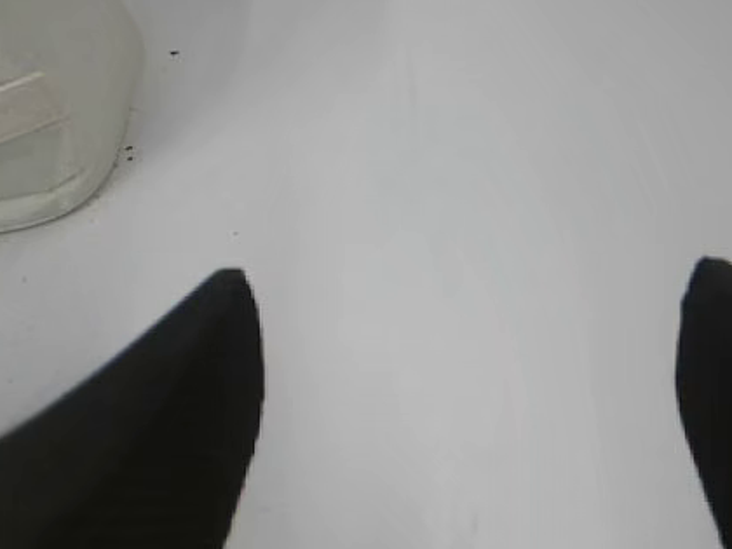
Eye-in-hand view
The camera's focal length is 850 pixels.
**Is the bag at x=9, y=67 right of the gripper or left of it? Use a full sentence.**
Relative to the gripper, the bag at x=9, y=67 is on the left.

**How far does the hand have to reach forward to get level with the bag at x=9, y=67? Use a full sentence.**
For the fingertips to be even with the bag at x=9, y=67, the arm must advance 0.211 m.

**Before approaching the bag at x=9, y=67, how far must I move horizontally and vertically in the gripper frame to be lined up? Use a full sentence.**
The sideways and vertical offset from the gripper's axis to the bag at x=9, y=67 is 0.168 m left and 0.029 m down.

